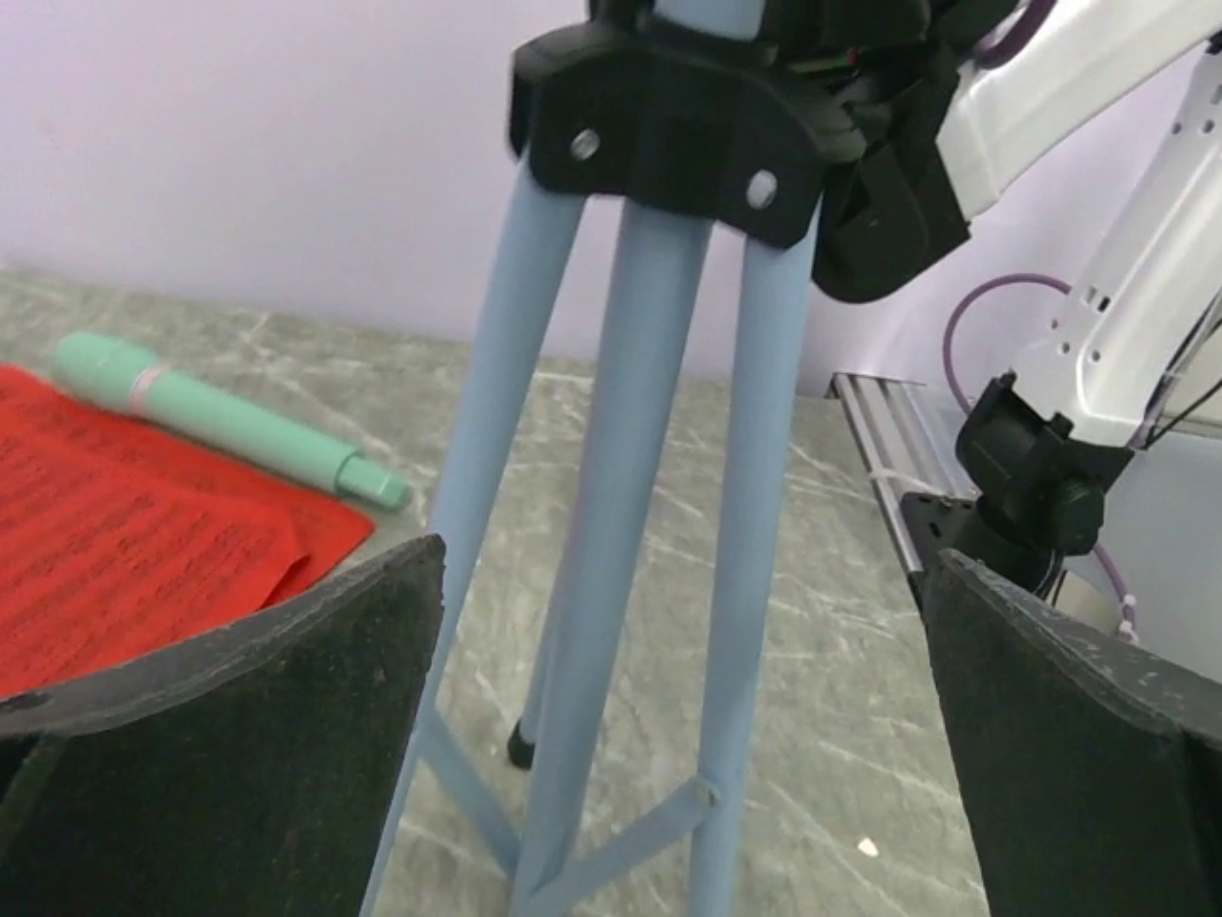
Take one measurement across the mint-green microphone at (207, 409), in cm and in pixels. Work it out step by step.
Real size ≈ 23.3 cm
Edge pixels: (54, 352), (408, 485)
Apparent size = √((408 - 54)² + (485 - 352)²) = 378 px
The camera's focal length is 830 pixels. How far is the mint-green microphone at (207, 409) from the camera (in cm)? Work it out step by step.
Distance from the camera = focal length · real size / apparent size = 830 · 23.3 / 378 = 51.2 cm
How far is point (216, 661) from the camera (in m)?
0.089
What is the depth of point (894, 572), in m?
0.561
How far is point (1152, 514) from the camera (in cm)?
69.9
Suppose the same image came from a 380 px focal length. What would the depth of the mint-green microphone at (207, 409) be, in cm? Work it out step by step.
Distance from the camera = focal length · real size / apparent size = 380 · 23.3 / 378 = 23.4 cm
